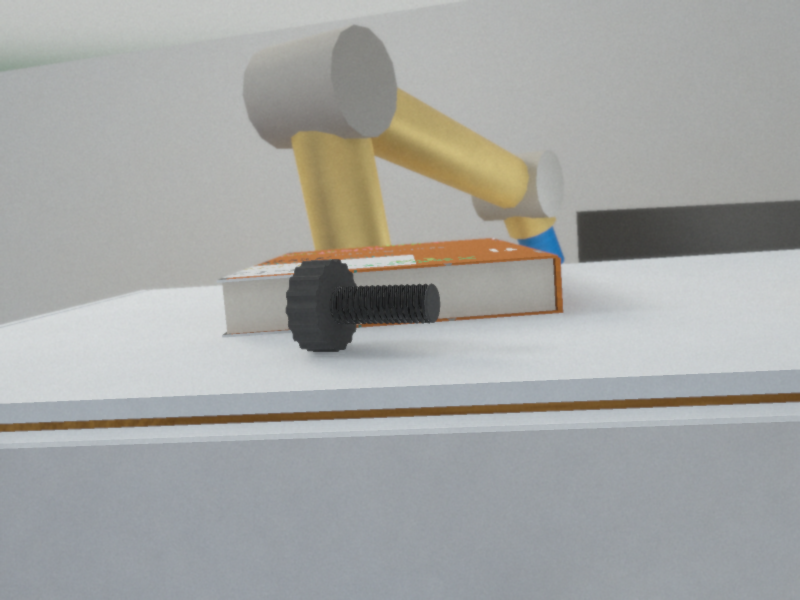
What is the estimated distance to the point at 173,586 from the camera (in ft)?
0.588

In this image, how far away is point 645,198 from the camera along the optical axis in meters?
3.738

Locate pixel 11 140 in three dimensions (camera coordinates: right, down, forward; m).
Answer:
(-2.487, -1.021, 4.747)

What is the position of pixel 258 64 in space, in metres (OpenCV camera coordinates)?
(-0.132, -0.219, 0.691)

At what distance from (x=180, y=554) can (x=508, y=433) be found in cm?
8.4

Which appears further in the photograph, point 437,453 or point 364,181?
point 364,181

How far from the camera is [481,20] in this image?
3843 mm

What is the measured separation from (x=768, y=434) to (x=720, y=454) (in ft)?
0.035

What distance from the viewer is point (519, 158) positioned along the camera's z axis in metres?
1.066

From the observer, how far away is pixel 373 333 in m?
0.260

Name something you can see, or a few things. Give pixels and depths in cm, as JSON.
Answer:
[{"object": "book", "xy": [453, 272], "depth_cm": 27.5}]

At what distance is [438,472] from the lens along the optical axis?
0.168 meters

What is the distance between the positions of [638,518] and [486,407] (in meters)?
0.327

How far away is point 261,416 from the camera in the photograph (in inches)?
20.04

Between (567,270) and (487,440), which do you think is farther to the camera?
(567,270)

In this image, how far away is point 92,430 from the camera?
187mm

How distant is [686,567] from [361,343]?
0.118 metres

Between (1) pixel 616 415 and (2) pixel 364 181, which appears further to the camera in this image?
(2) pixel 364 181
